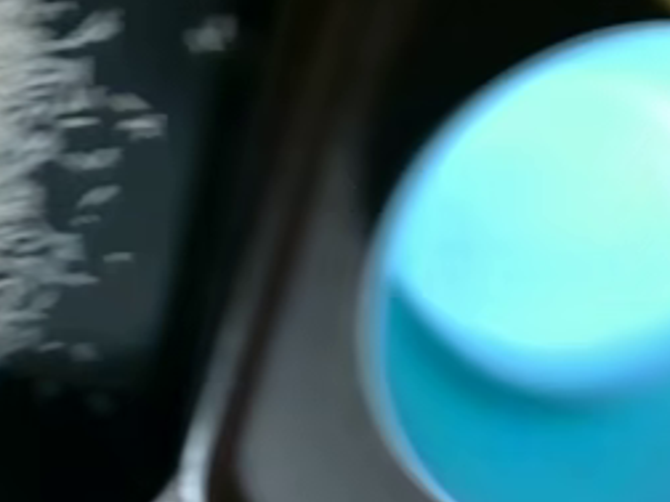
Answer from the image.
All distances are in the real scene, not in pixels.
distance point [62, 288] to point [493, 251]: 11.1 centimeters
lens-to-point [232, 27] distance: 20.4 centimeters
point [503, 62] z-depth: 21.7 centimeters
